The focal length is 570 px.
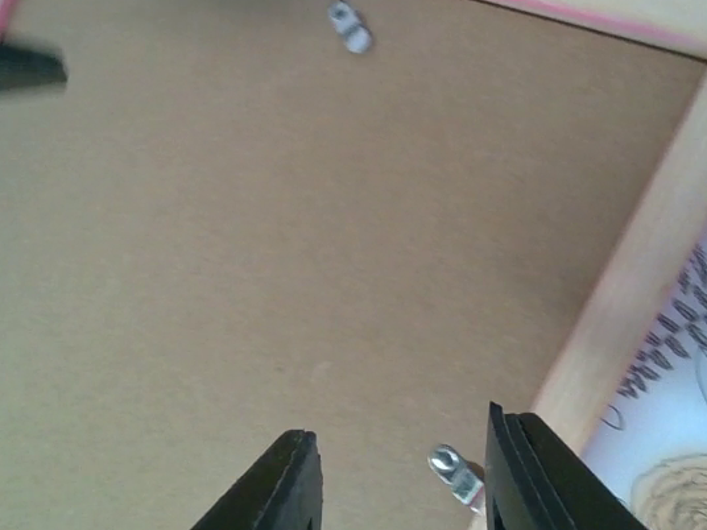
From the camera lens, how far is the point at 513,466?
0.252 feet

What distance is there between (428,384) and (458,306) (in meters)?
0.023

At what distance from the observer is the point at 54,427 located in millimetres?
233

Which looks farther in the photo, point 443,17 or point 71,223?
point 71,223

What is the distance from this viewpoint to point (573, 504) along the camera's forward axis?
0.206ft

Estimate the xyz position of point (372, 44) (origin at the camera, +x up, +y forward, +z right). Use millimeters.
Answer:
(70, 178, 6)

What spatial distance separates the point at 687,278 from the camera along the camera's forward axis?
0.137 meters

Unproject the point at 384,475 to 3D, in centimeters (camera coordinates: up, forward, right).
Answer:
(-5.9, 15.8, 0.9)

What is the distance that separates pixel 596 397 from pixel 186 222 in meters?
0.150

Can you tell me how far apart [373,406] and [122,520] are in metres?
0.112

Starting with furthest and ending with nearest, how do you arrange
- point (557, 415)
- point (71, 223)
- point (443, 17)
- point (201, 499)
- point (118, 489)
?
point (71, 223) → point (118, 489) → point (201, 499) → point (443, 17) → point (557, 415)

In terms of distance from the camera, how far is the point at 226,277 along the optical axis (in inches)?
7.75

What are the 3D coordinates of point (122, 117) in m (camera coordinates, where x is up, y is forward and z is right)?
(0.060, 0.236, -0.094)

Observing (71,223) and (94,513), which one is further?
(71,223)

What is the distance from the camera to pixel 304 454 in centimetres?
8.4

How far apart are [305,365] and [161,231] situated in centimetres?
8.1

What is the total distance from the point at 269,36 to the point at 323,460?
14.4 centimetres

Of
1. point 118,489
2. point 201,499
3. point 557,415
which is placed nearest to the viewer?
point 557,415

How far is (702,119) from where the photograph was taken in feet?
0.403

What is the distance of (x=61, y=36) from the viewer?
26.6cm

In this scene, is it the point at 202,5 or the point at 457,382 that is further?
the point at 202,5

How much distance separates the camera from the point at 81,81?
253 millimetres

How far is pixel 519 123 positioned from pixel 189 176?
0.398 feet
